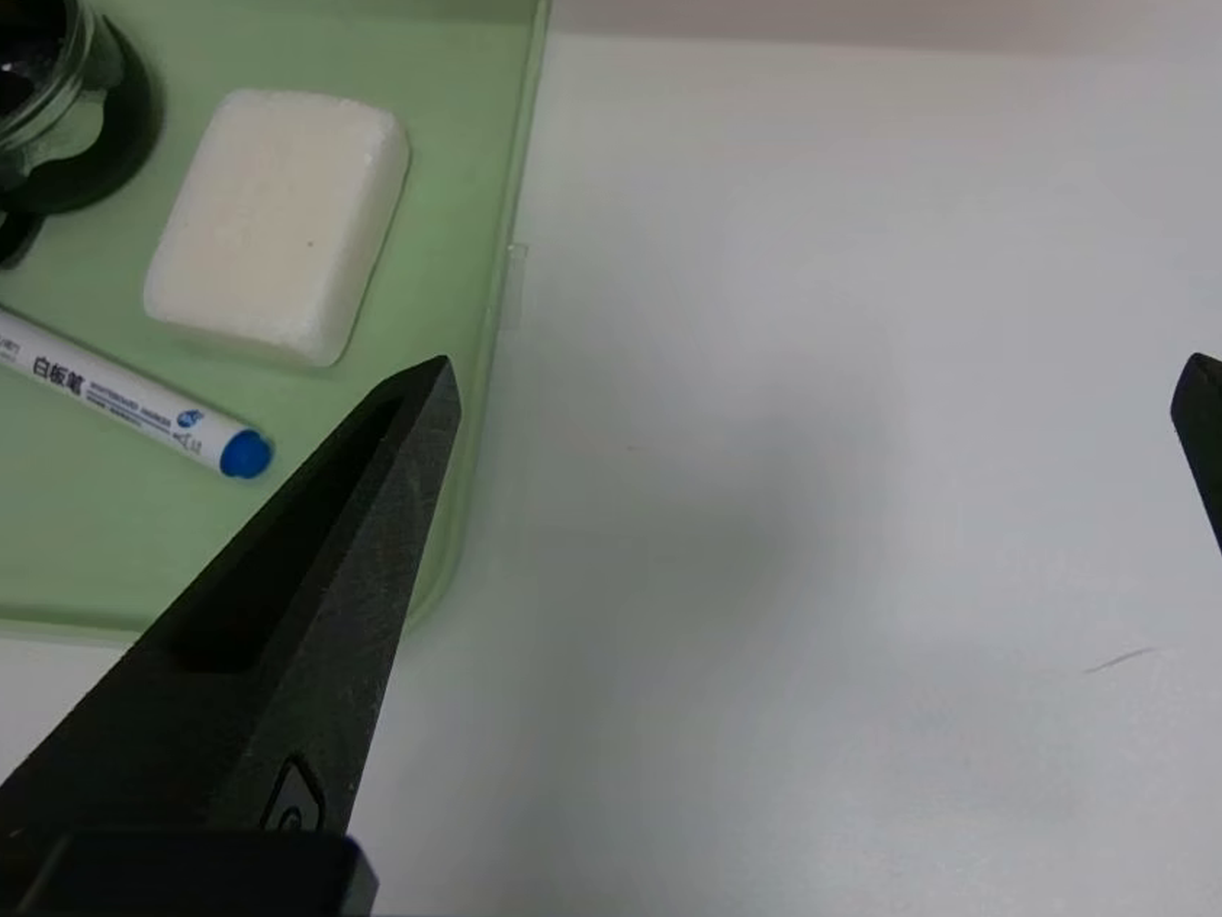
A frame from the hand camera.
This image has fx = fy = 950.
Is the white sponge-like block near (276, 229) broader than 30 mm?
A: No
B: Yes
B
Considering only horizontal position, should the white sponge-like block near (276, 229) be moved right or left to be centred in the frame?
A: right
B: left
A
